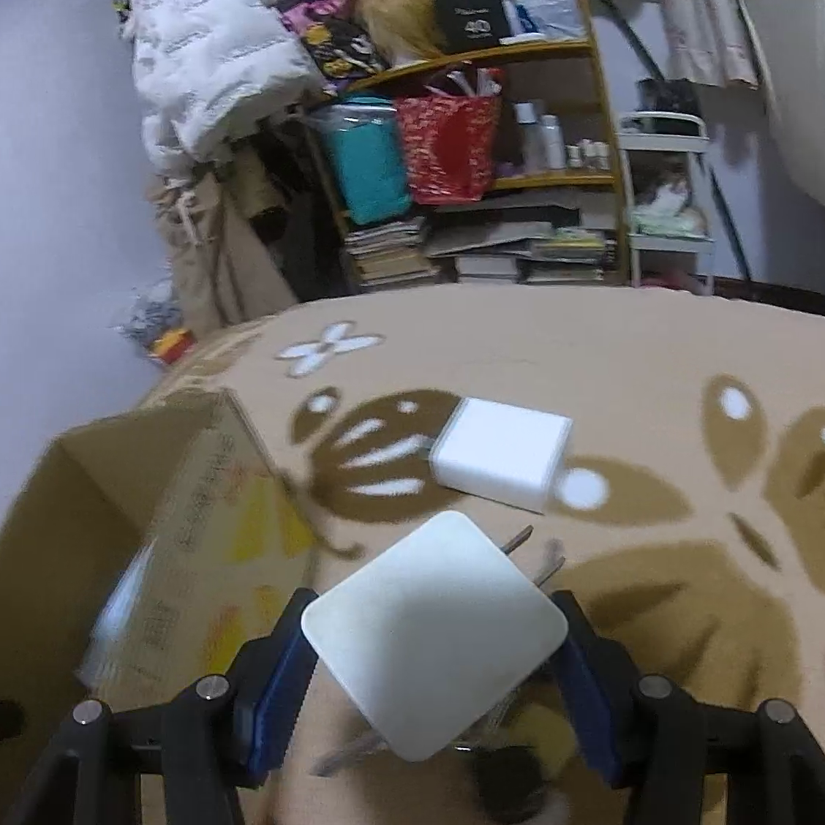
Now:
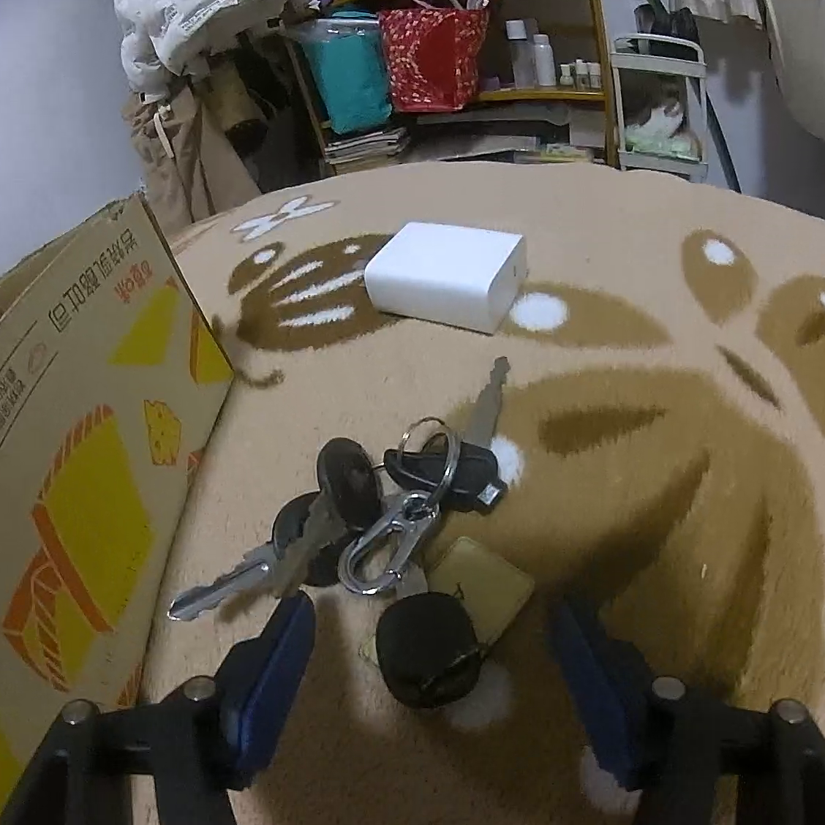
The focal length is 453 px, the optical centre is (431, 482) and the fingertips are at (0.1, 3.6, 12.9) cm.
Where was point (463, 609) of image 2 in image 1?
[532, 755]
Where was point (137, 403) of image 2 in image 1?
[251, 593]
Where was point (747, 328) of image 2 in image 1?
[756, 489]
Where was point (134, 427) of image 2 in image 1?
[252, 615]
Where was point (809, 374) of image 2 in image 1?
[806, 527]
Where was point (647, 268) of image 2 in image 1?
[671, 429]
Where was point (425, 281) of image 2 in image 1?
[488, 472]
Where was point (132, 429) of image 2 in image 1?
[251, 618]
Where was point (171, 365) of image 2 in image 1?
[269, 550]
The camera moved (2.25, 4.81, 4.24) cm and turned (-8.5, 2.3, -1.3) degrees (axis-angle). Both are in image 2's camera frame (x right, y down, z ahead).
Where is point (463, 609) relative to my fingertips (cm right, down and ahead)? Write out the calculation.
In image 1: (532, 755)
Lens distortion: too large to triangulate
Depth ≈ 11.8 cm
Right of the camera = (x - centre x) · depth / focal length = (463 - 431) · 11.8 / 453 = 0.8 cm
Down from the camera = (y - centre y) · depth / focal length = (609 - 482) · 11.8 / 453 = 3.3 cm
From the fingertips = (right, down, depth) - fingertips = (0.8, 3.3, 11.8) - (0.1, 3.6, 12.9) = (0.7, -0.3, -1.1) cm
Would the fingertips close on that exact spot? yes
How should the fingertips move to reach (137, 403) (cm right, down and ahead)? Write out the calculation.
In image 1: (251, 593)
Lens distortion: too large to triangulate
Depth ≈ 13.8 cm
Right of the camera ≈ -10.8 cm
Down from the camera ≈ -2.9 cm
From the fingertips = (right, down, depth) - fingertips = (-10.8, -2.9, 13.8) - (0.1, 3.6, 12.9) = (-10.9, -6.5, 0.9) cm
Would the fingertips close on that exact spot? no
